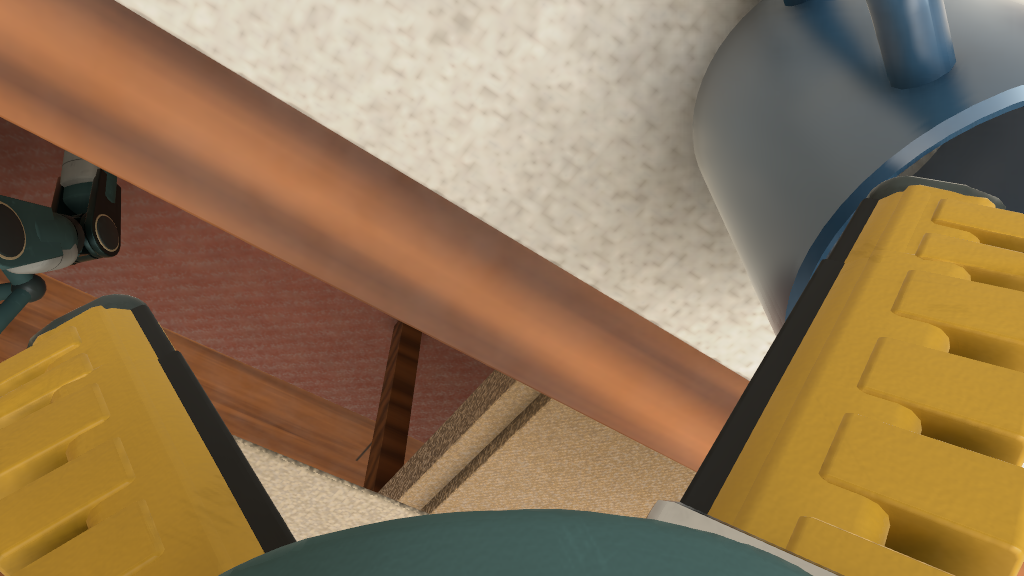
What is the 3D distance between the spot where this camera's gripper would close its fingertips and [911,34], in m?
0.085

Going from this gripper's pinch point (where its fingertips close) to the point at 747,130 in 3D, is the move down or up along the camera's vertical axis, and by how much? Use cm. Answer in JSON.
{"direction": "up", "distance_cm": 4.2}

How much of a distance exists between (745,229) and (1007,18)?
0.207 ft

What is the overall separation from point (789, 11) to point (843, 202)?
77mm

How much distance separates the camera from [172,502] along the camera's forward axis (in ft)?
0.242

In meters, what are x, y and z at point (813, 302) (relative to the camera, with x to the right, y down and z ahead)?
(0.038, 0.002, 0.086)

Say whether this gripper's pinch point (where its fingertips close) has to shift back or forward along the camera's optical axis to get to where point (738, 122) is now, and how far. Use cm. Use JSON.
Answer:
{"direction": "forward", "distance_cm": 5.5}

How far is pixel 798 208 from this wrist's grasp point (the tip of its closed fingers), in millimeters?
64

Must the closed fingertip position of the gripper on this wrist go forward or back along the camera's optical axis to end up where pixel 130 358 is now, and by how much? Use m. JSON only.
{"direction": "back", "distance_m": 0.021}

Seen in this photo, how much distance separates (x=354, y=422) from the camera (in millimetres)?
1432

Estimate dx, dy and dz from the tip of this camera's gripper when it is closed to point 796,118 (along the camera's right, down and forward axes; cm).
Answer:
(6.3, -4.1, 3.0)

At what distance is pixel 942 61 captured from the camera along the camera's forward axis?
4.79 inches

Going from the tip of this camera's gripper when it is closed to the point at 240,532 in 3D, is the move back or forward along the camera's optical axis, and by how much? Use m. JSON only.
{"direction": "back", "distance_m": 0.047}

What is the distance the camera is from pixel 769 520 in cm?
6.1

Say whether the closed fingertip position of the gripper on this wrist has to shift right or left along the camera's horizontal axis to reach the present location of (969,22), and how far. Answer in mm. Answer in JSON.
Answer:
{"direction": "right", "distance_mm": 90}

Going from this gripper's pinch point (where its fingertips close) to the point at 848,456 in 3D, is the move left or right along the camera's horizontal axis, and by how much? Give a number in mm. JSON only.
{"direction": "right", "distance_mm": 33}

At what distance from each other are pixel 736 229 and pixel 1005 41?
0.065 metres

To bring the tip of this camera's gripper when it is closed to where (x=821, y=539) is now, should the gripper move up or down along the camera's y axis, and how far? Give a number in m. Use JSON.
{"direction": "down", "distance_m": 0.017}

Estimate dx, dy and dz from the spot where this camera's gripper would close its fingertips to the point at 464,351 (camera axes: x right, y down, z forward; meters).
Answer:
(-0.018, 0.021, 0.159)

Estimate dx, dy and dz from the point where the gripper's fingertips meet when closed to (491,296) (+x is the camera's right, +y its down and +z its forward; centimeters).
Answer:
(-0.6, -0.1, 14.3)
